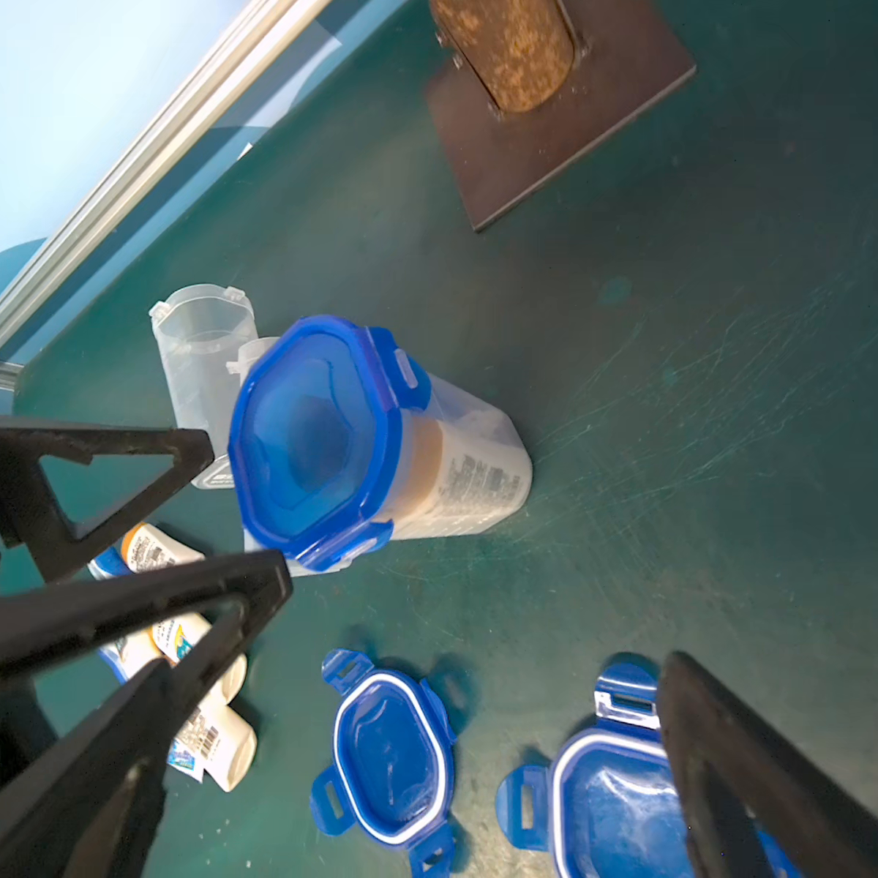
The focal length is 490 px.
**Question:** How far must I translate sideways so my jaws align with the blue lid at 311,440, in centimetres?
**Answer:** It comes to 3.8 cm left.

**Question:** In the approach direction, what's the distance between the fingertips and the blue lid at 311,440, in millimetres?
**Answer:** Around 101 mm to go.

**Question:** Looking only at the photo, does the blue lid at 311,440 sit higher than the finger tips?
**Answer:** Yes.

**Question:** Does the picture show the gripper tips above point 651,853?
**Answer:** Yes.

